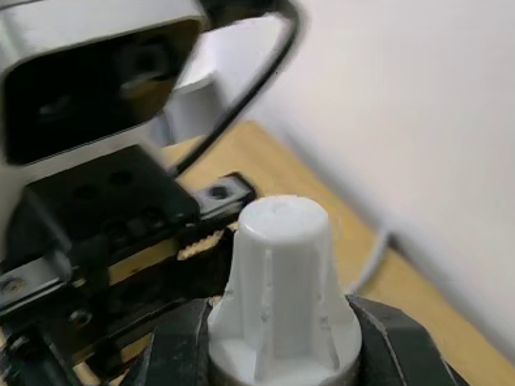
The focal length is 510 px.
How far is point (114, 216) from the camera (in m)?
0.129
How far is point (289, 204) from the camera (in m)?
0.080
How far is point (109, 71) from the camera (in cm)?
9.7
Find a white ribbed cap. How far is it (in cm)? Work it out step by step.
Pixel: (284, 331)
Edge pixels: (209, 331), (360, 331)
Span in the image = 360 − 209 = 151 px
Actual span ≈ 2.4 cm
Depth = focal length × actual span / span in the image = 510 × 2.4 / 151 = 8.1 cm
